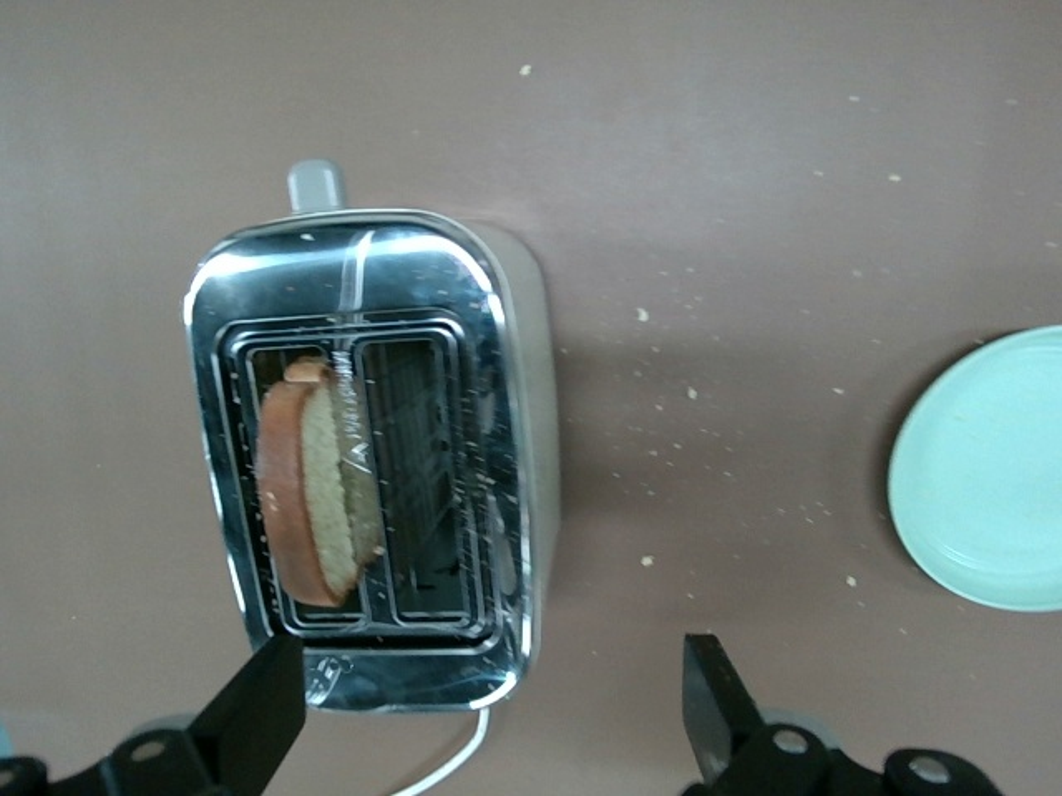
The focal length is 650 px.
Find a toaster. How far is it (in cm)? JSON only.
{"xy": [422, 305], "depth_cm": 27.2}
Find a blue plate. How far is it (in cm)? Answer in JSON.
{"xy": [974, 471], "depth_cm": 44.1}
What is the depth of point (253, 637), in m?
0.321
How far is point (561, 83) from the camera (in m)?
0.416
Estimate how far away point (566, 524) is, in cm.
48.5
